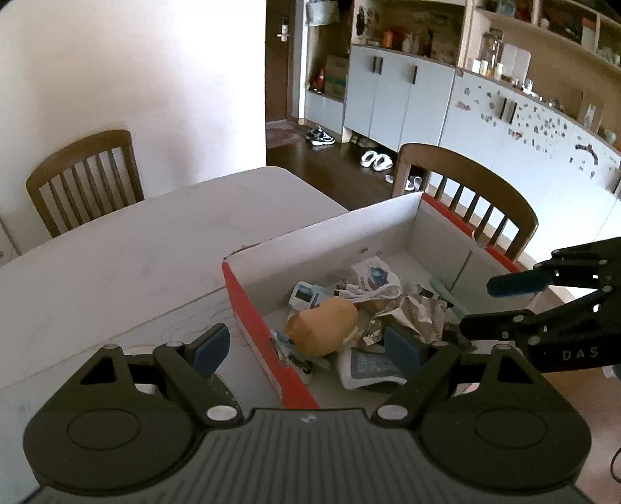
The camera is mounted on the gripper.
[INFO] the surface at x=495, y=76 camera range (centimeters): 132.1
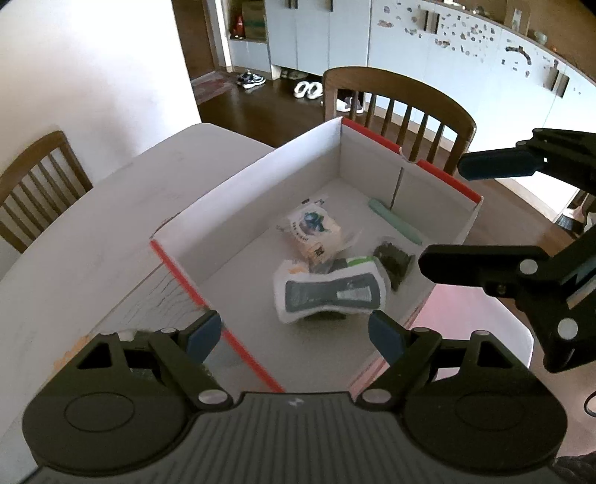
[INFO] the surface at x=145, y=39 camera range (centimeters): 75.2
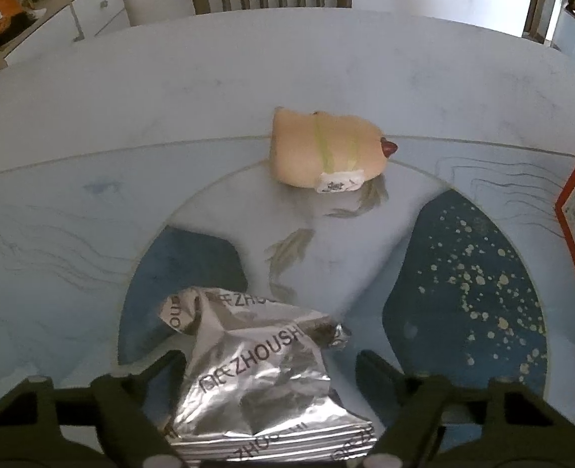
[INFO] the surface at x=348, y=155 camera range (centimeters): 21.1
